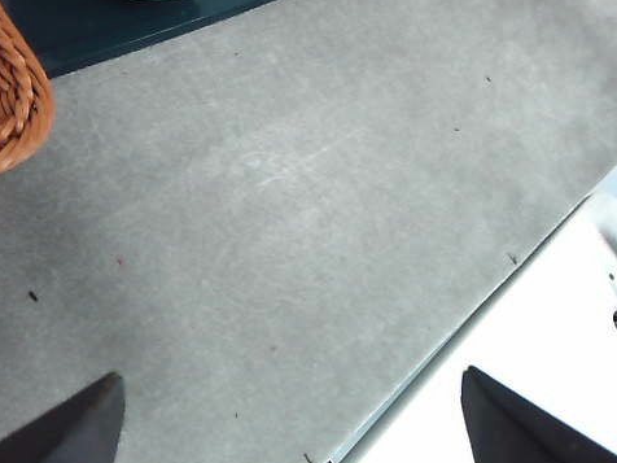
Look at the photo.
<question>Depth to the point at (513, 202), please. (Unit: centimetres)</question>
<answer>roughly 45.1 centimetres</answer>
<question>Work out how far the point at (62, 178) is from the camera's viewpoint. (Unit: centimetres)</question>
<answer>roughly 29.6 centimetres</answer>
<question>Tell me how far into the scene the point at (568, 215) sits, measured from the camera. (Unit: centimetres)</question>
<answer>roughly 48.1 centimetres</answer>
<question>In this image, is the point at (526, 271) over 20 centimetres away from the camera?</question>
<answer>yep</answer>
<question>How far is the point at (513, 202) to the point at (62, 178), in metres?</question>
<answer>roughly 0.320 metres</answer>
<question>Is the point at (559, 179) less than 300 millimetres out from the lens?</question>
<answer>nope</answer>
